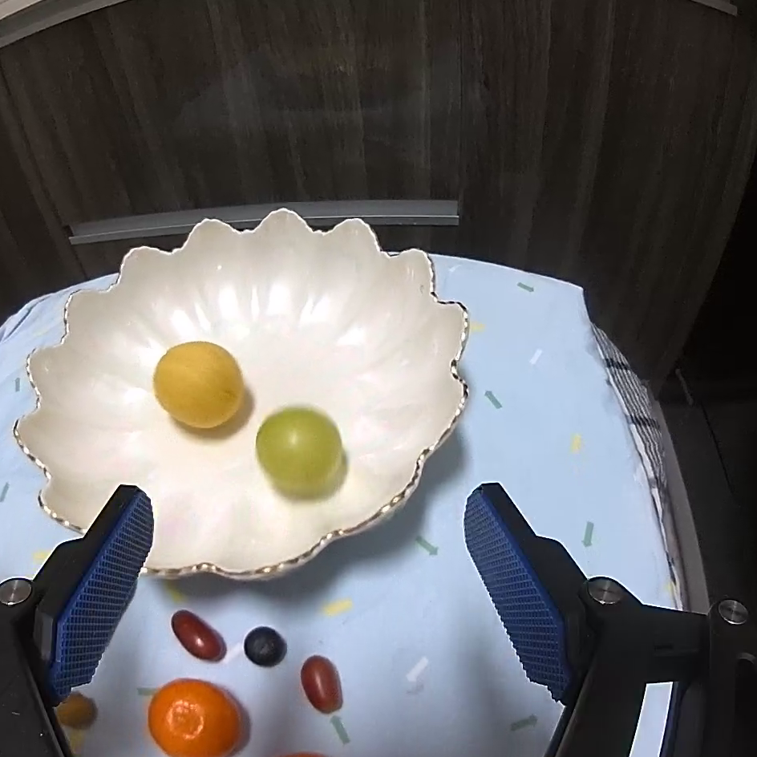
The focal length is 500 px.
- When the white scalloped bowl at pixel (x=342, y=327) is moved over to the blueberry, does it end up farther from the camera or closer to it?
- closer
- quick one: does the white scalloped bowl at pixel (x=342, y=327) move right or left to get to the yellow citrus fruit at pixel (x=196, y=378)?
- left
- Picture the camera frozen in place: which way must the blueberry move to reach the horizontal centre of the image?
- right
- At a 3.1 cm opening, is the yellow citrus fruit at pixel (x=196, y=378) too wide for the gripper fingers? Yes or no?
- yes
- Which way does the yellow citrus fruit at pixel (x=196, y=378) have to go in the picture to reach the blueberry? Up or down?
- down
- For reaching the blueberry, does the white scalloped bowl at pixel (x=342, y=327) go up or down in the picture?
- down
